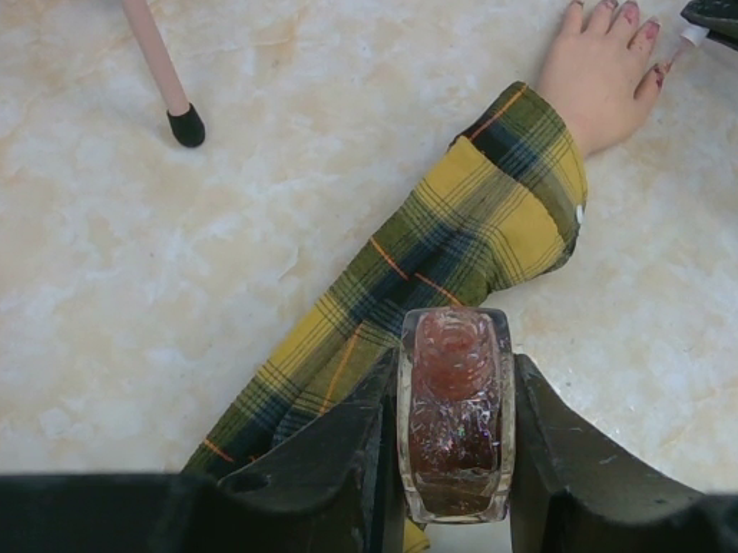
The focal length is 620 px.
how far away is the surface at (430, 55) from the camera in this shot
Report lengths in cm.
46.8 centimetres, roughly.
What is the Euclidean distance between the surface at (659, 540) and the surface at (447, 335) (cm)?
roughly 8.3 centimetres
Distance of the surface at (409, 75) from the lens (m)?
Roughly 0.461 metres from the viewpoint.
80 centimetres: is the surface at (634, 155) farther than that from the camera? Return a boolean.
false
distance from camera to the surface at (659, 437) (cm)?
About 36.3 centimetres.
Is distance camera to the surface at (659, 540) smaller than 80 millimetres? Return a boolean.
true
